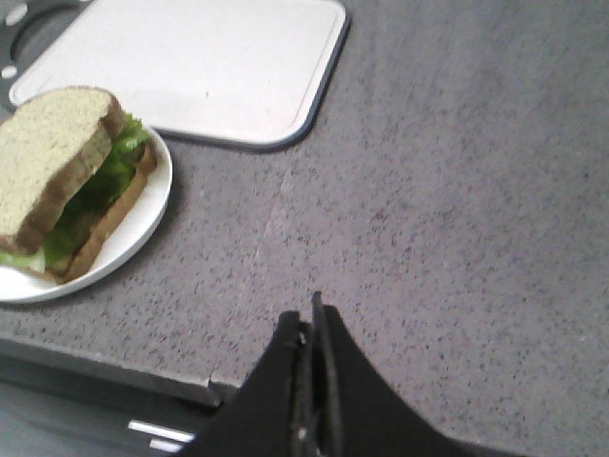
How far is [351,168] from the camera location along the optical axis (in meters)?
0.391

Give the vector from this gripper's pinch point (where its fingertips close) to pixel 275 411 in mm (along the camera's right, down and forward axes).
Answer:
(-7, -2, -45)

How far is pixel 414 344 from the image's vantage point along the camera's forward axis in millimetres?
296

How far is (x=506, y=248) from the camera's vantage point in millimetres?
335

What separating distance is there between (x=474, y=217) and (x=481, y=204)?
1.5 cm

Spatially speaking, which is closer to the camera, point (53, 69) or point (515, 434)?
point (515, 434)

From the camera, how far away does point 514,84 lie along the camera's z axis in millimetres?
448

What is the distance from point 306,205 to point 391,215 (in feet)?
0.217

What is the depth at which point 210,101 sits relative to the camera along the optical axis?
44.4cm

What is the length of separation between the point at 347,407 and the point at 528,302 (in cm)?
27.7

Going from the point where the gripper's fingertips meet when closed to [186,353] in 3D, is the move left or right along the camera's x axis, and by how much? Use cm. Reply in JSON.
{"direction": "left", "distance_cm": 7.6}

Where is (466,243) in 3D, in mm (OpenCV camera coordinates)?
(119, 19, 339)

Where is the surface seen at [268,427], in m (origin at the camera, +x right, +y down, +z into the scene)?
(-0.005, 0.030, 0.068)

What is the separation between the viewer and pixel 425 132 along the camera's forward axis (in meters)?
0.413

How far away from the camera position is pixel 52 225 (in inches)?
11.77

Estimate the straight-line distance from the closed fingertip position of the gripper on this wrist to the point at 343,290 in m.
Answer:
0.207

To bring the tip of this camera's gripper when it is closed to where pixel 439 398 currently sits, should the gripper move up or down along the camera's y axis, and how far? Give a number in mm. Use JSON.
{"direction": "down", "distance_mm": 73}

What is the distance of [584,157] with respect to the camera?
1.262ft

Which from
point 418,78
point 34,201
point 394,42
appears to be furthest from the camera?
point 394,42

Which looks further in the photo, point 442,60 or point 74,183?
point 442,60

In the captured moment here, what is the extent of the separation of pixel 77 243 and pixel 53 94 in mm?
127

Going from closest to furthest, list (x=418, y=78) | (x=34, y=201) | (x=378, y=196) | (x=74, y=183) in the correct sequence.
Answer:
1. (x=34, y=201)
2. (x=74, y=183)
3. (x=378, y=196)
4. (x=418, y=78)

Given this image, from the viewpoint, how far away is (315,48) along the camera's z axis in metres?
0.489

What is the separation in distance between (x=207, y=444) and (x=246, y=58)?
46.4 cm

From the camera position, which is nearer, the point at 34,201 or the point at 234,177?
the point at 34,201

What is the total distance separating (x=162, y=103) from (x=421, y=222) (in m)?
0.266

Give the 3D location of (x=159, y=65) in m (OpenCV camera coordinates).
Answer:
(-0.146, -0.157, 0.485)
